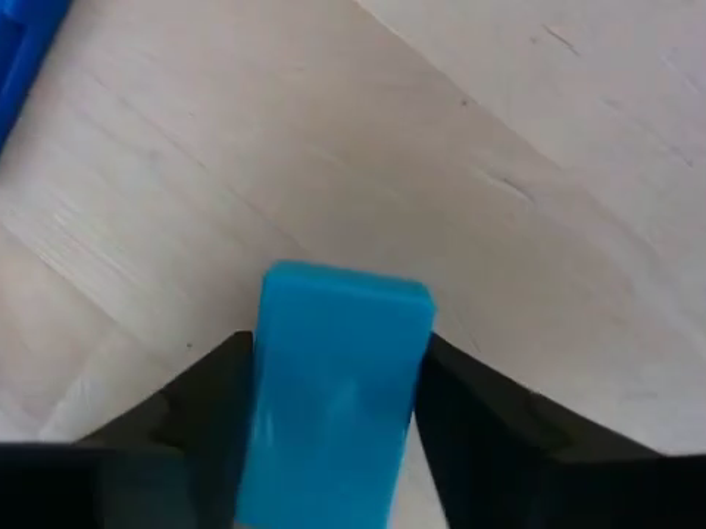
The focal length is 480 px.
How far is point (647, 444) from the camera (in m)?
0.093
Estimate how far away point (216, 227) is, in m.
0.097
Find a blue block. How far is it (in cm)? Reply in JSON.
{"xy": [344, 321], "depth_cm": 8.9}
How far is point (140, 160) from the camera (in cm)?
9.6
